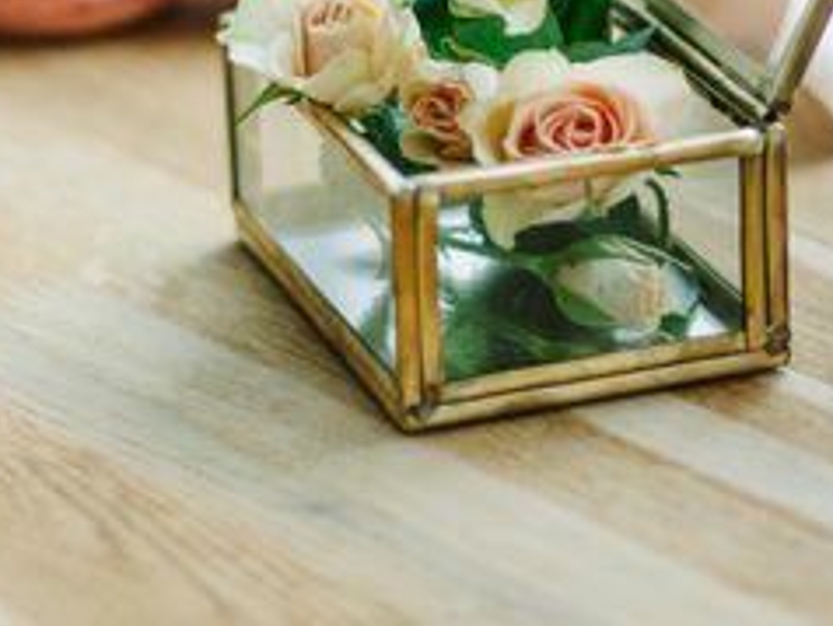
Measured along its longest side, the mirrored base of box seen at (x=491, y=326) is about 90 mm.
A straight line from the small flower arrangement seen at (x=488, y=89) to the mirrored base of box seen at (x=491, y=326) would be 40 mm long.
